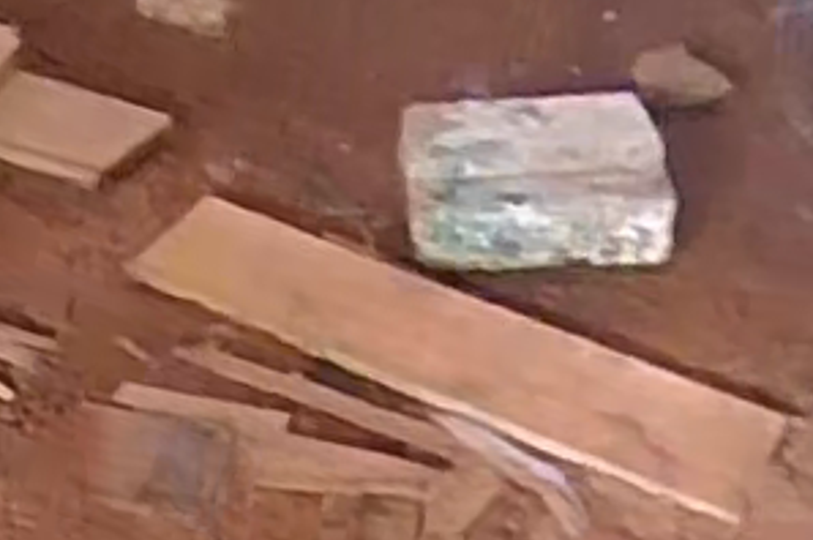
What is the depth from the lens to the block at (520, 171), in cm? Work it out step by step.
Opposite edges: (403, 187), (671, 178)
Actual size across the line of sight ≈ 18.2 cm
Size in the image = √((671 - 403)² + (187 - 178)²) = 268 px
Focal length ≈ 1550 px
Distance from the camera = focal length · actual size / size in the image = 1550 · 18.2 / 268 = 105.3 cm
